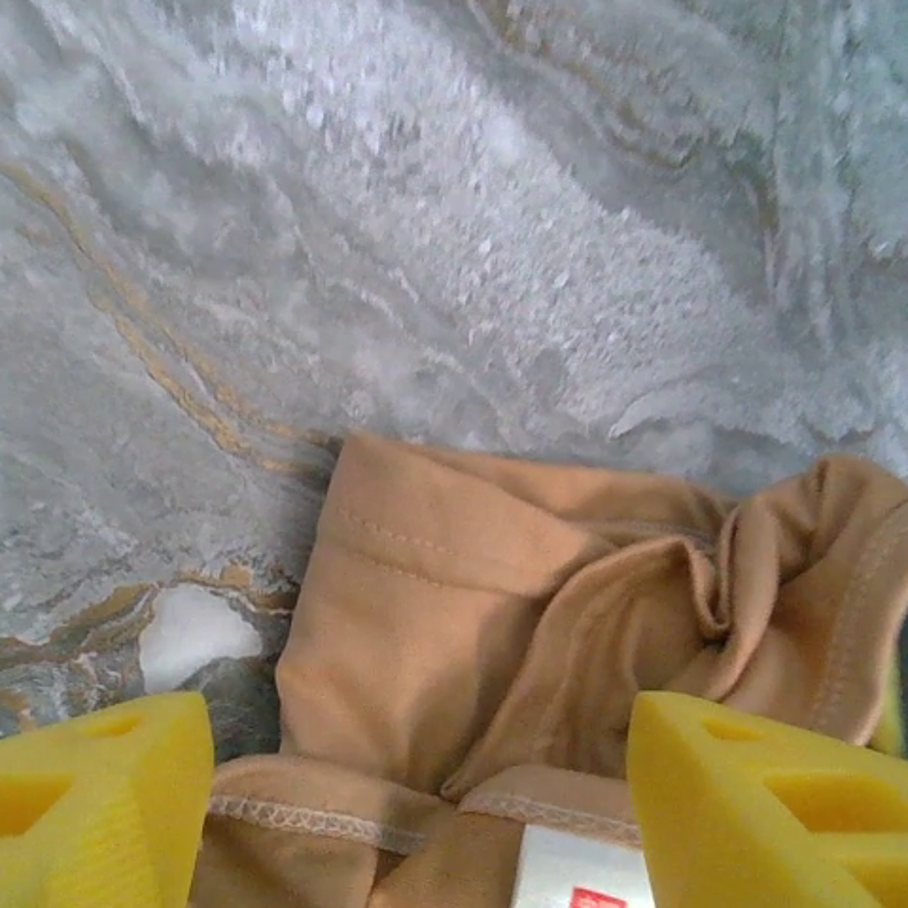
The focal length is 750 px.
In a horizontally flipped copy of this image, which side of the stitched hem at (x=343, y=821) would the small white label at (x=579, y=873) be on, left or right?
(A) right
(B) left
B
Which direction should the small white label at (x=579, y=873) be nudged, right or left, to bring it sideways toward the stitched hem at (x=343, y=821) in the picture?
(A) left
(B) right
A
